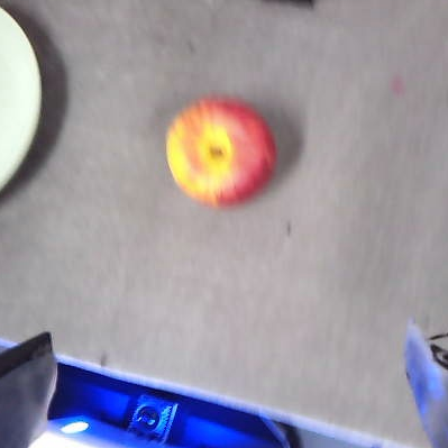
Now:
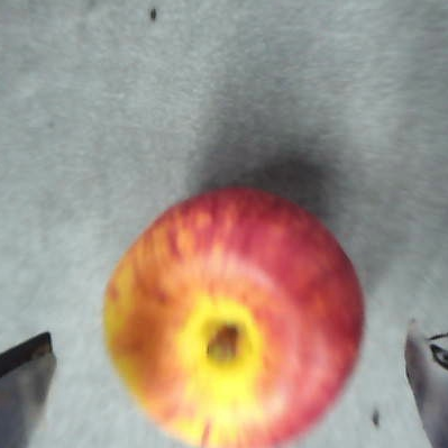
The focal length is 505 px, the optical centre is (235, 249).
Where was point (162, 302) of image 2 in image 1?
[192, 129]
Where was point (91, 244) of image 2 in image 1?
[152, 148]
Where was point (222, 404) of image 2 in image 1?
[214, 172]
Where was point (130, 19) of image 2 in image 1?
[179, 46]
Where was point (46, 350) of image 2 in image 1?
on the gripper
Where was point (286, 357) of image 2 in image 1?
[240, 150]
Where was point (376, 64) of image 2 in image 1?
[293, 67]
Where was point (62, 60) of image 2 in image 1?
[145, 63]
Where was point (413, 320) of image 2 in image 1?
[309, 182]
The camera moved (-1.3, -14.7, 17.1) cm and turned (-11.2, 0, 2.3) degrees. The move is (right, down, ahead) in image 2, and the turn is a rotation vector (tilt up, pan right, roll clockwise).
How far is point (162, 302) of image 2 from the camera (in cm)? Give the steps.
Match in image 1: (192, 129)
Lens distortion: small
With the camera's turn undone = (192, 129) rotated by (11.2, 0, -2.3) degrees = (182, 20)
Parallax in y = 20 - 302 = -282 px
Pixels from centre = 20 - 249 = -229 px
Depth = (focal length × move down - pixels from centre × move ahead) / parallax = (505 × (-14.7) - (-229) × 17.1) / (-282) = (-7423.5 - (-3915.9)) / (-282) = -3507.6 / (-282) = 12.4 cm
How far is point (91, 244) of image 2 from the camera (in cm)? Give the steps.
Match in image 1: (152, 148)
Lens distortion: small
With the camera's turn undone = (152, 148) rotated by (11.2, 0, -2.3) degrees = (141, 43)
Parallax in y = 43 - 244 = -201 px
Pixels from centre = 43 - 249 = -206 px
Depth = (focal length × move down - pixels from centre × move ahead) / parallax = (505 × (-14.7) - (-206) × 17.1) / (-201) = (-7423.5 - (-3522.6)) / (-201) = -3900.9 / (-201) = 19.4 cm
